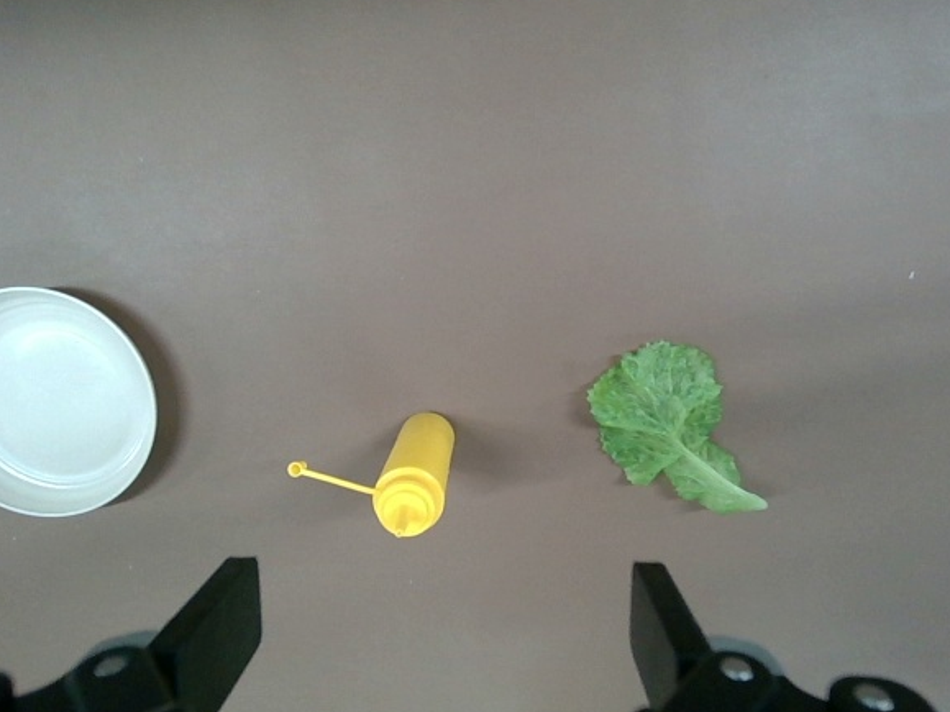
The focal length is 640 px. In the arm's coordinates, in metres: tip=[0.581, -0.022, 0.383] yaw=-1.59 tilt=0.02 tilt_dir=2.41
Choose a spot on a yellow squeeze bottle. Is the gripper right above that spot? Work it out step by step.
Yellow squeeze bottle: at (407, 494)
Going straight down, the gripper lands at: (482, 356)
Offset right in the picture ≈ -0.045 m
Offset up in the picture ≈ -0.066 m
Picture right, in the arm's axes = (cos(yaw), sin(yaw)) = (cos(-1.59), sin(-1.59)) = (-0.019, -1.000)
Picture up, in the arm's axes = (-sin(yaw), cos(yaw)) = (1.000, -0.019)
Move = offset right × picture right + offset up × picture up = -0.045 × (-0.019, -1.000) + (-0.066) × (1.000, -0.019) = (-0.065, 0.046) m
Target = tip + move = (0.581, -0.022) + (-0.065, 0.046) = (0.516, 0.024) m
Distance to move = √((-0.065)² + 0.046²) = 0.080 m
Lined up (within 0.02 m)? 0.080 ≥ 0.02, so no
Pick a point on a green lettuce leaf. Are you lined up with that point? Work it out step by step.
Green lettuce leaf: at (655, 401)
Going straight down, the gripper lands at: (482, 356)
Offset right in the picture ≈ 0.144 m
Offset up in the picture ≈ -0.035 m
Picture right, in the arm's axes = (cos(yaw), sin(yaw)) = (cos(-1.59), sin(-1.59)) = (-0.019, -1.000)
Picture up, in the arm's axes = (-sin(yaw), cos(yaw)) = (1.000, -0.019)
Move = offset right × picture right + offset up × picture up = 0.144 × (-0.019, -1.000) + (-0.035) × (1.000, -0.019) = (-0.038, -0.143) m
Target = tip + move = (0.581, -0.022) + (-0.038, -0.143) = (0.543, -0.165) m
Distance to move = √((-0.038)² + (-0.143)²) = 0.148 m
Lined up (within 0.02 m)? 0.148 ≥ 0.02, so no
